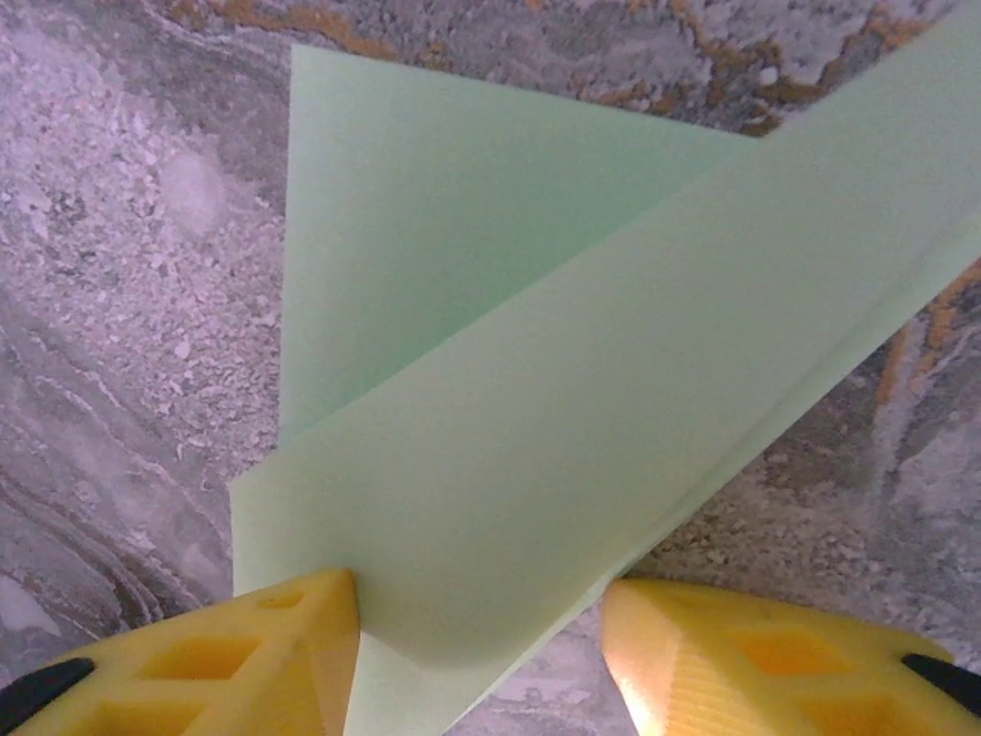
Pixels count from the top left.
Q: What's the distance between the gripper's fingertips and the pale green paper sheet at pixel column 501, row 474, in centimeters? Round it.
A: roughly 2 centimeters
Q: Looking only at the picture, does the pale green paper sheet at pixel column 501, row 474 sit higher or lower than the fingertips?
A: higher
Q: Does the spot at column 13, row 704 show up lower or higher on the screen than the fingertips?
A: lower
